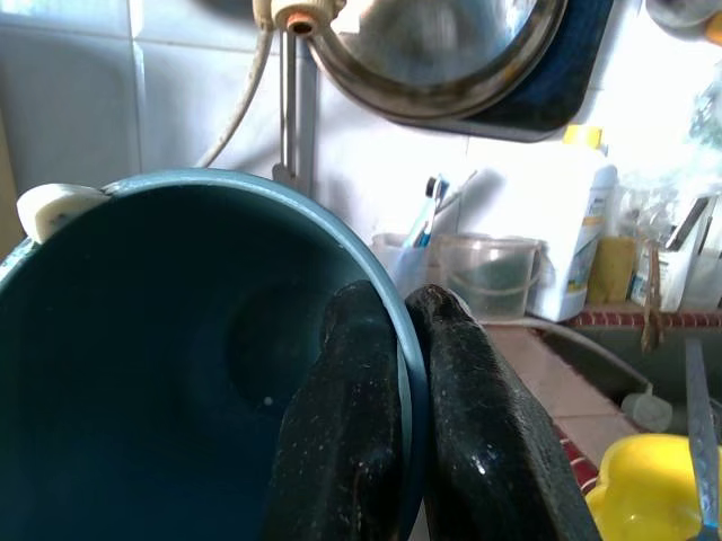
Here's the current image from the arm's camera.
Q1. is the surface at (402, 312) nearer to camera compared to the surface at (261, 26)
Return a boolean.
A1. True

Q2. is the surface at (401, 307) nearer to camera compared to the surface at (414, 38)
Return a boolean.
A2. True

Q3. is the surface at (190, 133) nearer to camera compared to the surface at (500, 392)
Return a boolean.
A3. False

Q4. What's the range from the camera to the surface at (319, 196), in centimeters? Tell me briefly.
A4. The camera is 54.4 cm from the surface at (319, 196).

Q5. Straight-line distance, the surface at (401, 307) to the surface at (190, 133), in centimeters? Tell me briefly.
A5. The distance is about 49.6 cm.

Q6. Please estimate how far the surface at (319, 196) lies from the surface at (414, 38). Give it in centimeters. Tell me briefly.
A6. 20.1 cm or so.

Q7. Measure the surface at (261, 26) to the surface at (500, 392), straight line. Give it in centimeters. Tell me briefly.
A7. 36.1 cm

